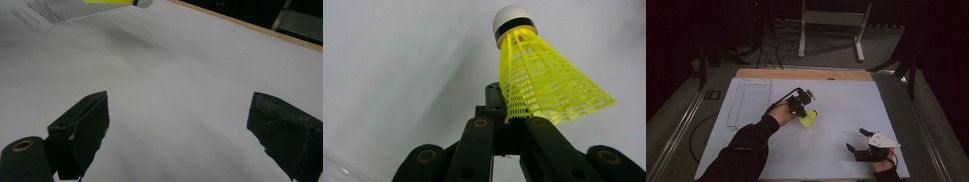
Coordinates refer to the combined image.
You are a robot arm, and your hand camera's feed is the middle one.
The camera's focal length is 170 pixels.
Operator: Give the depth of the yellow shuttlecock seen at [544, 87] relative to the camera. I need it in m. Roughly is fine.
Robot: 0.08 m
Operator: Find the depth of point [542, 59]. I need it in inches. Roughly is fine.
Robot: 3 in
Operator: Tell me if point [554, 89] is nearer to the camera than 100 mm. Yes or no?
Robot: yes
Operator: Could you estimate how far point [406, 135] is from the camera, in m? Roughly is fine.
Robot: 0.19 m
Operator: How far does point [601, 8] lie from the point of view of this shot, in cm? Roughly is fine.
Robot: 20 cm
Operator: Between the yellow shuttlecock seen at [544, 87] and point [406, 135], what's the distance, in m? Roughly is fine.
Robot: 0.17 m
